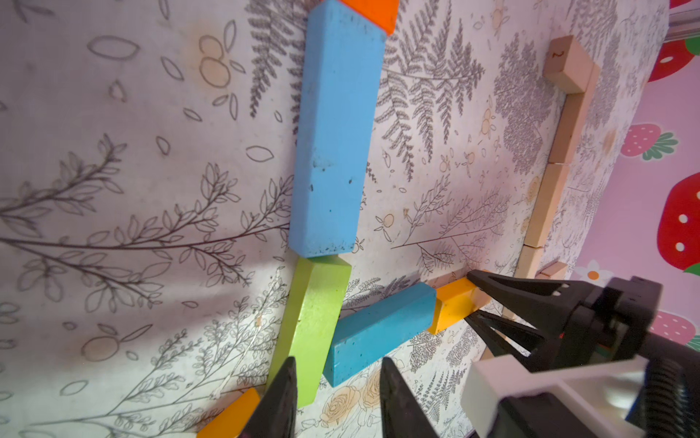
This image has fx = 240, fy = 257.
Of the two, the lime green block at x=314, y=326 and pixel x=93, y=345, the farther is the lime green block at x=314, y=326.
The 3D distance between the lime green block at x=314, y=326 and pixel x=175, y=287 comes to 5.9 cm.
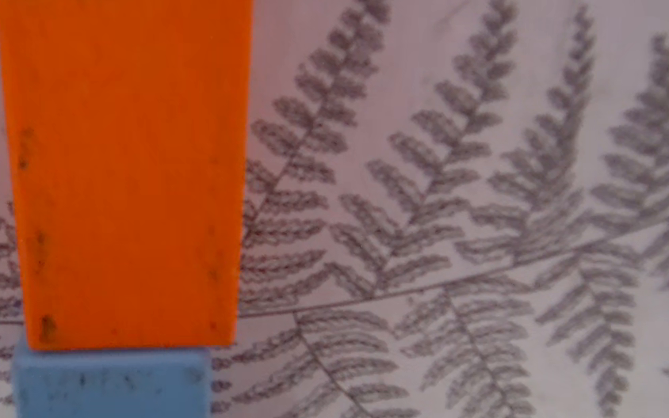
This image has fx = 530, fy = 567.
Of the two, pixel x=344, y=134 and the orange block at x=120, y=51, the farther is pixel x=344, y=134.
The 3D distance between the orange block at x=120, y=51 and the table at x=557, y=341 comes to 8.6 cm.
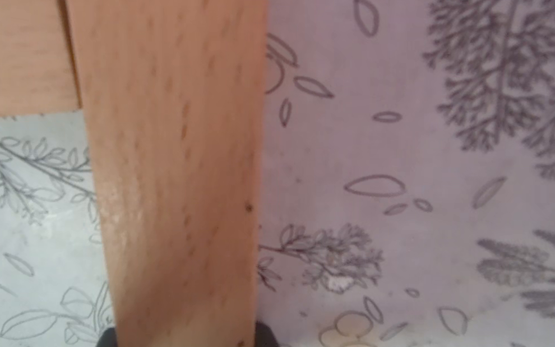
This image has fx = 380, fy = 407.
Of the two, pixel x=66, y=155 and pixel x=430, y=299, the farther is pixel x=430, y=299.
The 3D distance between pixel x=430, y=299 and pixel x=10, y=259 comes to 10.3 cm.
